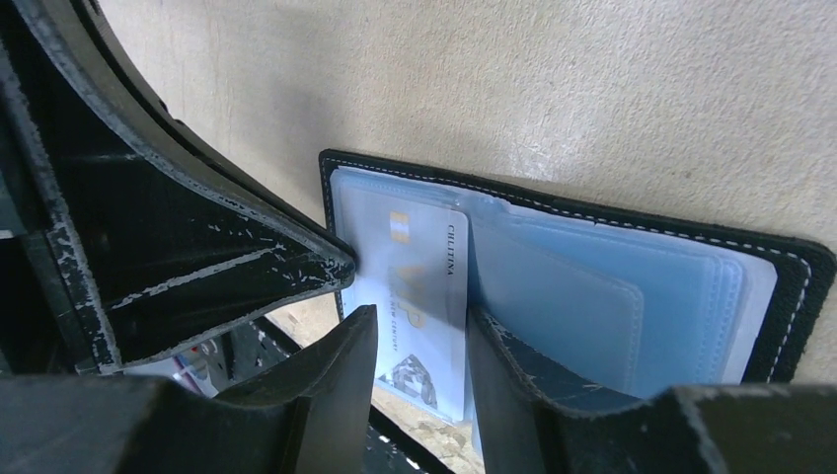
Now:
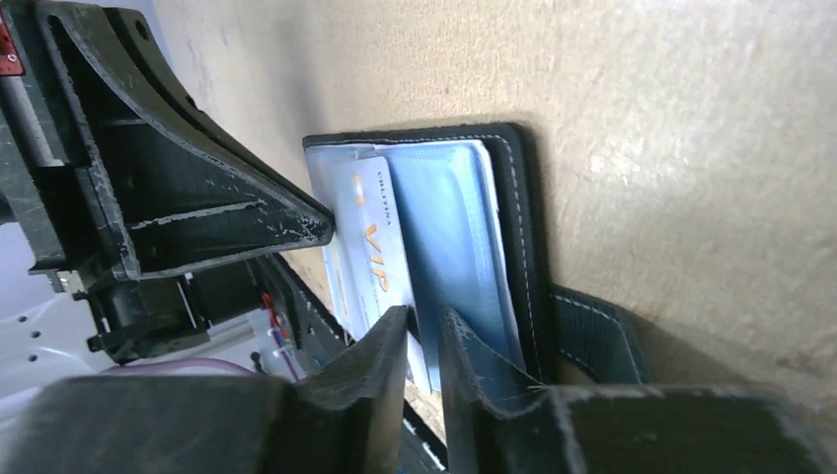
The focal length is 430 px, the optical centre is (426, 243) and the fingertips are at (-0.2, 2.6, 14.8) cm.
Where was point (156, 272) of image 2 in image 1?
[145, 358]
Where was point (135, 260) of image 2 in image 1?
[115, 349]
